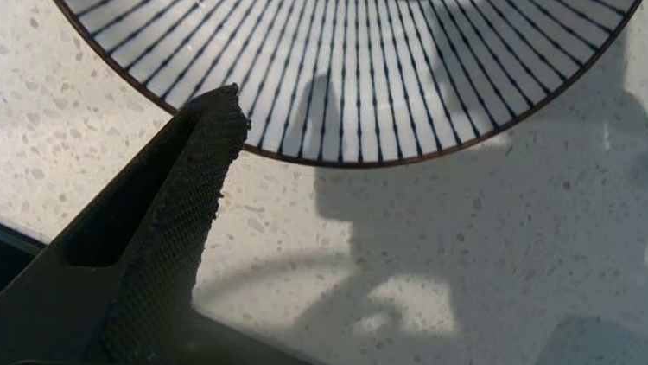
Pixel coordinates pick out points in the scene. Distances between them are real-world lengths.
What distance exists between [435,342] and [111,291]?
192mm

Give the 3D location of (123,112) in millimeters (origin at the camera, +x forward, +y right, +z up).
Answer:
(209, -70, 26)

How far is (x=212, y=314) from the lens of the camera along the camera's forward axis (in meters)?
0.25

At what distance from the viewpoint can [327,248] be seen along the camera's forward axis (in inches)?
8.99

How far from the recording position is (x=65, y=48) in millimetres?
200

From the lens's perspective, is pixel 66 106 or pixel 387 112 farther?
pixel 66 106

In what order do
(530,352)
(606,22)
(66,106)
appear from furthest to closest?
(530,352), (66,106), (606,22)

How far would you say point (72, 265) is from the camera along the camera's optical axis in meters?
0.08

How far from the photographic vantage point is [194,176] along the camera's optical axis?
0.11m

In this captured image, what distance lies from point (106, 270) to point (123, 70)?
10.5 centimetres

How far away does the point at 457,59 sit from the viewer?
17.9 centimetres

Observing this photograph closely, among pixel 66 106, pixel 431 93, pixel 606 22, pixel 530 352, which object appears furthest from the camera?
pixel 530 352

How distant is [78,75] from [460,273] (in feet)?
0.53

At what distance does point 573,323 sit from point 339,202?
119 millimetres

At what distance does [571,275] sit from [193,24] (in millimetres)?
178

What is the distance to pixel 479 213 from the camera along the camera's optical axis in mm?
217

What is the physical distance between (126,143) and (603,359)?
224 millimetres

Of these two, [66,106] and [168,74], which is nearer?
[168,74]

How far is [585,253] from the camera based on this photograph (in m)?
0.22

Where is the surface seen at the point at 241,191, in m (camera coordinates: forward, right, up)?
(0.219, -0.030, -0.003)

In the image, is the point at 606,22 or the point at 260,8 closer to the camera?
the point at 606,22

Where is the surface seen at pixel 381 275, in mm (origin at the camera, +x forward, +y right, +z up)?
(233, 25, -38)

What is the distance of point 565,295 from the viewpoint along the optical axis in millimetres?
232
